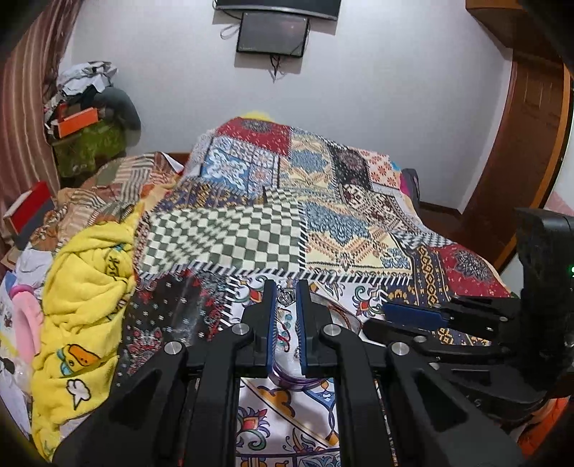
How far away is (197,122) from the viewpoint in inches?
50.37

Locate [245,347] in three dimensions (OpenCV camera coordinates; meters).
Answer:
(-0.016, 0.043, 0.073)

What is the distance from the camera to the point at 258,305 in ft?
0.315

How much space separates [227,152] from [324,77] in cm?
103.1

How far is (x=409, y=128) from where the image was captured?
1.351 meters

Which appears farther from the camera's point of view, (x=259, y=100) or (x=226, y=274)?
(x=259, y=100)

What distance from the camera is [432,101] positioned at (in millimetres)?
1184

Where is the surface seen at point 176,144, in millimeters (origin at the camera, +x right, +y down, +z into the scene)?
(-805, -624, 1357)

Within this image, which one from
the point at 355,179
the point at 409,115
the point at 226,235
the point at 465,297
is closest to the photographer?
the point at 465,297

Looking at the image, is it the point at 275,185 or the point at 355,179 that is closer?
the point at 275,185

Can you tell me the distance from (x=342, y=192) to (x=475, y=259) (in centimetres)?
41.6

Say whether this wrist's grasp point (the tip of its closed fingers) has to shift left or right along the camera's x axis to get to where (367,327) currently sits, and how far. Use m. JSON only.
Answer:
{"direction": "right", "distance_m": 0.059}

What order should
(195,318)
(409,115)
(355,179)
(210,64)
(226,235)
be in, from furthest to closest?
(409,115) > (210,64) > (355,179) > (226,235) > (195,318)

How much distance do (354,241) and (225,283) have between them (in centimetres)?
19.2

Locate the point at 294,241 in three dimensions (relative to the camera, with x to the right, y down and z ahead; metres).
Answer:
(0.009, 0.014, 0.308)

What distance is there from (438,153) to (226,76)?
1732mm

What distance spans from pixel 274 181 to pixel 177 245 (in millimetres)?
353

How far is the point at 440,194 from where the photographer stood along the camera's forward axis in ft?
5.691

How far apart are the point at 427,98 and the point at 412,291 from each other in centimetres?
163.9

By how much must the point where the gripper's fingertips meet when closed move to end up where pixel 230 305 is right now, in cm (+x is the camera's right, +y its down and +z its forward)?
(-6.1, 4.5, 9.1)

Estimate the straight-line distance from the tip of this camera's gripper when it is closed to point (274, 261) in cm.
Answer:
15.2

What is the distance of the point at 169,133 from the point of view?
1.293 m

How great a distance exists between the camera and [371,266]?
29.0 centimetres

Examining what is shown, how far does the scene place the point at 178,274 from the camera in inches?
9.67

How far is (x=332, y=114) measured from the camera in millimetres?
1309

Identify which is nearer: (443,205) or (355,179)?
(355,179)

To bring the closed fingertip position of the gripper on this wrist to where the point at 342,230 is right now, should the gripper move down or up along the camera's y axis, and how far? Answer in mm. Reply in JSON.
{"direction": "up", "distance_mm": 36}
